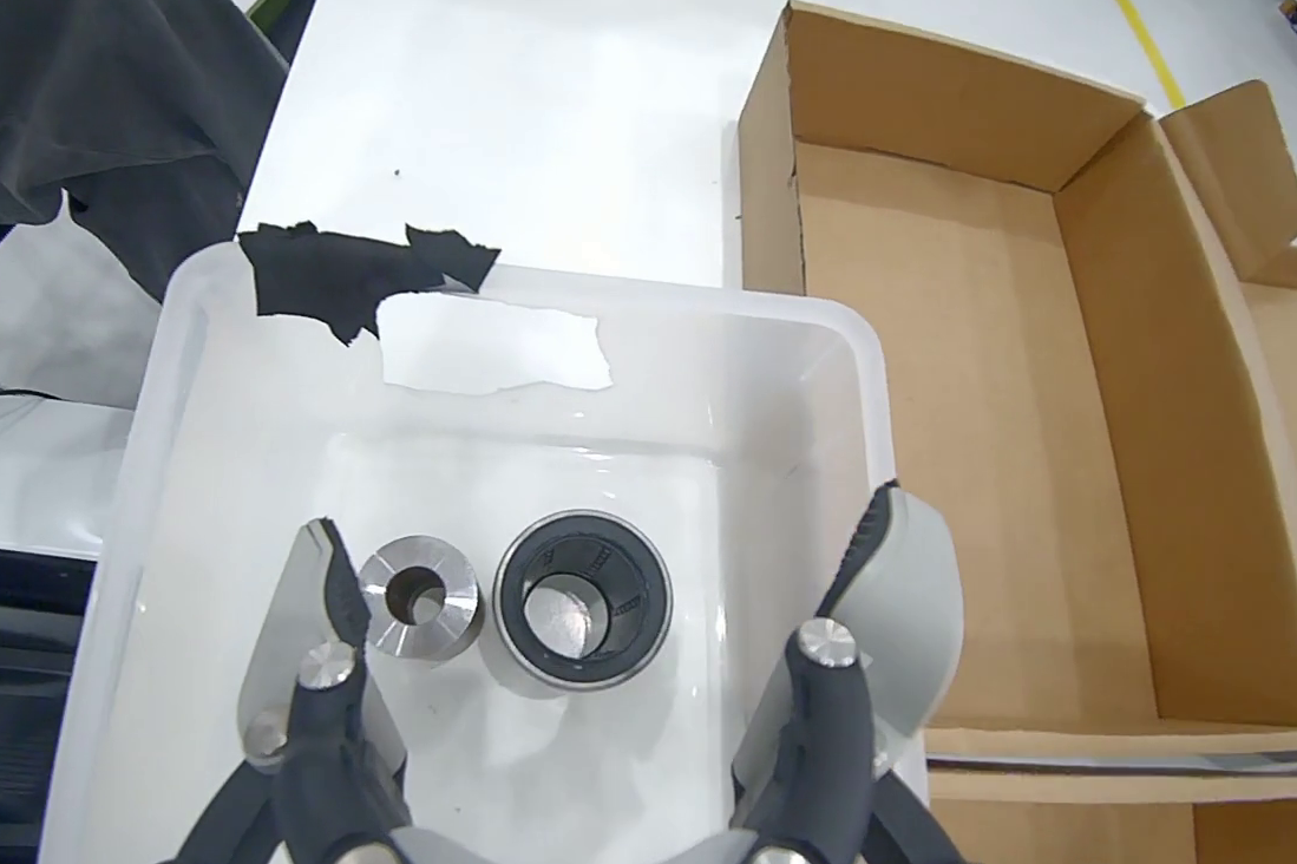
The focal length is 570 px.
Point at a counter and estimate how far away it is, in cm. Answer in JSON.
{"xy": [523, 79], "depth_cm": 30.9}
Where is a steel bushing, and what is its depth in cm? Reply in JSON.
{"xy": [417, 609], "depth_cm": 18.5}
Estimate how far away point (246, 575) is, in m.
0.213
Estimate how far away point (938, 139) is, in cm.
30.4
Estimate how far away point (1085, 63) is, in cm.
147.7
